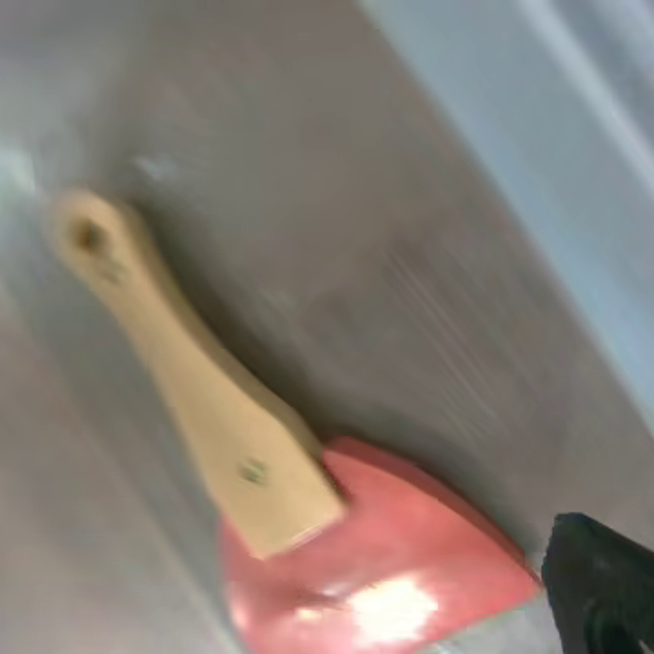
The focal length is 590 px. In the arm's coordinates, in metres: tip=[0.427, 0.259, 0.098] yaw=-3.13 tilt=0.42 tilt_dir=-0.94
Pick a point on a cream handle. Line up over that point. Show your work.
Cream handle: pixel (253, 445)
Where the gripper would land: (337, 406)
Gap right in the image: about -0.021 m
Gap up in the image: about -0.009 m
Image right, in the arm's axes = (cos(yaw), sin(yaw)) = (cos(-3.13), sin(-3.13)) = (-1.000, -0.012)
Image up, in the arm's axes = (-sin(yaw), cos(yaw)) = (0.012, -1.000)
Move = gap right * image right + gap up * image up = -0.021 * (-1.000, -0.012) + (-0.009) * (0.012, -1.000) = (0.021, 0.009) m
New position = tip + move = (0.427, 0.259) + (0.021, 0.009) = (0.448, 0.268) m
Length of the move = sqrt(0.021^2 + 0.009^2) = 0.023 m
Lined up already (within 0.02 m)? 0.023 >= 0.02, so no
